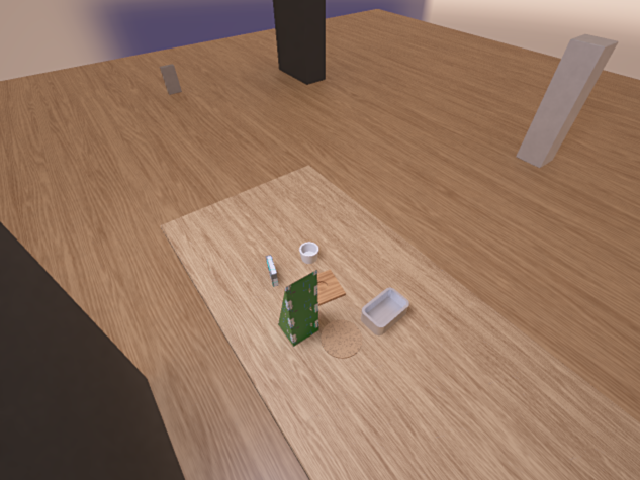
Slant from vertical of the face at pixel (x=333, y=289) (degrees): 88°
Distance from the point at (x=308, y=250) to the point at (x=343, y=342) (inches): 10.5 inches
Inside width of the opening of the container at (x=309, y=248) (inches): 1.6 inches
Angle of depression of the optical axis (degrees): 45°
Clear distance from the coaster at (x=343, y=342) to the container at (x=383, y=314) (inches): 0.7 inches
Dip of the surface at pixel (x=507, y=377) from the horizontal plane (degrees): 0°
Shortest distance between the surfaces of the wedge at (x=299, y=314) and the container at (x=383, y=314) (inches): 3.7 inches
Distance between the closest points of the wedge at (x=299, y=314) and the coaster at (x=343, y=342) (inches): 0.3 inches
